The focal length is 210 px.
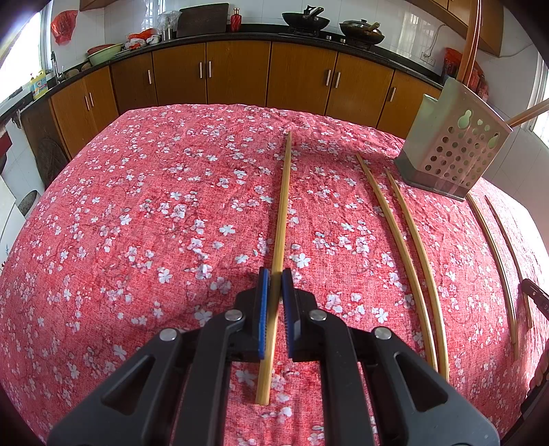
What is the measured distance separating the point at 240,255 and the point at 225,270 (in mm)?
15

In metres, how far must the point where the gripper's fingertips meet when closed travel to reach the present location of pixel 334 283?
0.04

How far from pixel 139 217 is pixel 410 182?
0.953 feet

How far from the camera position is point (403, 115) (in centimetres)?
111.8

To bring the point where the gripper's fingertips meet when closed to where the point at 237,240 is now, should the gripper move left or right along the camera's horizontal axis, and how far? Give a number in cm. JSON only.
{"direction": "left", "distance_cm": 2.5}

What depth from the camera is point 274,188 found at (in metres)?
0.18

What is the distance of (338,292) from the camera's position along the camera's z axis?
0.13 m

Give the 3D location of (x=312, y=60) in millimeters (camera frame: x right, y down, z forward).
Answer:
(220, -942, 934)

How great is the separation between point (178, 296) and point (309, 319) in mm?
85

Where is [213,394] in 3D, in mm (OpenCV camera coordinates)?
(-16, 44, 39)

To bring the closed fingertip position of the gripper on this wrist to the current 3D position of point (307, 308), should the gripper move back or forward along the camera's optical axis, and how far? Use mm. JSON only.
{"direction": "back", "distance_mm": 46}

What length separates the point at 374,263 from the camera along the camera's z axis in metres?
0.14

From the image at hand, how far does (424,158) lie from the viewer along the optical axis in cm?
18.8

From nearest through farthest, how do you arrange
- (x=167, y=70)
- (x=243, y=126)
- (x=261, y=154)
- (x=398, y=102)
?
(x=261, y=154) → (x=243, y=126) → (x=167, y=70) → (x=398, y=102)

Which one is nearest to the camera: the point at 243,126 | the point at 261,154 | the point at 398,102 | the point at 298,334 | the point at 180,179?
the point at 298,334

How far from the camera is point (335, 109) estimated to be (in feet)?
3.87

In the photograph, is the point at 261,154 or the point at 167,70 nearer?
the point at 261,154

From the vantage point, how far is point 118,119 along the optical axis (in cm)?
27.9

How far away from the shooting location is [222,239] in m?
0.15

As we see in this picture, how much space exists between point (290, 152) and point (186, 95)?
1.31 metres

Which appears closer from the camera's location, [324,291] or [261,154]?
[324,291]

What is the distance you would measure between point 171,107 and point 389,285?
394 millimetres

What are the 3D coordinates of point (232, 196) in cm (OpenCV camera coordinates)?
(-3.4, -2.3, 17.3)

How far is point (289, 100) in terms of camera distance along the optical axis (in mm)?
1158

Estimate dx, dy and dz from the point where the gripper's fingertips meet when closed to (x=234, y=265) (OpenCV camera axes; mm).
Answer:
(-25, -8, 4)

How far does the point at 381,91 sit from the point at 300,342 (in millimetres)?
1472
